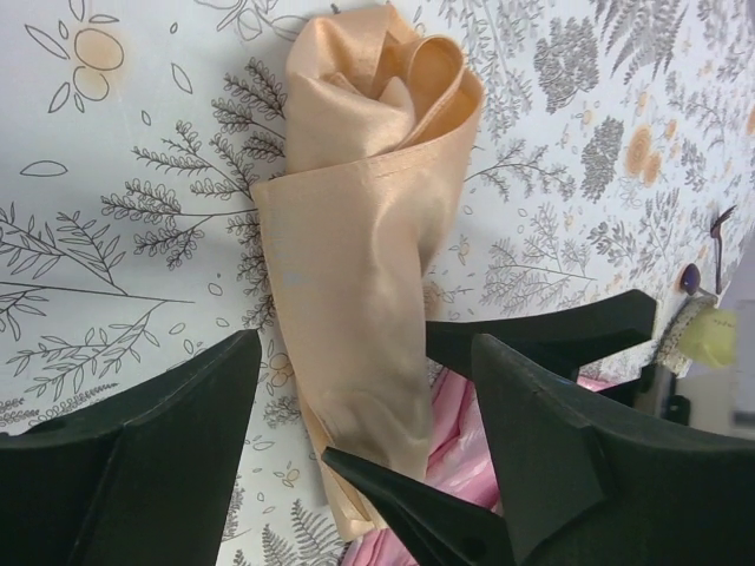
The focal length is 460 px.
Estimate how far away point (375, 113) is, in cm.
15.7
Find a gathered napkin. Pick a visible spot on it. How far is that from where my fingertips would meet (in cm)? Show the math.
Where the fingertips would meet: at (363, 343), depth ≈ 14.9 cm
Gathered napkin: at (383, 105), depth ≈ 15.9 cm
Ahead = object depth - fingertip depth = 15.9 - 14.9 = 1.0 cm
Right of the fingertips ≈ 0.7 cm
Down from the fingertips ≈ -8.1 cm
Straight-line distance = √(ahead² + right² + down²) = √(1.0² + 0.7² + (-8.1)²) = 8.2 cm
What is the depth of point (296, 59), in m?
0.157
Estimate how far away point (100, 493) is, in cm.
6.3
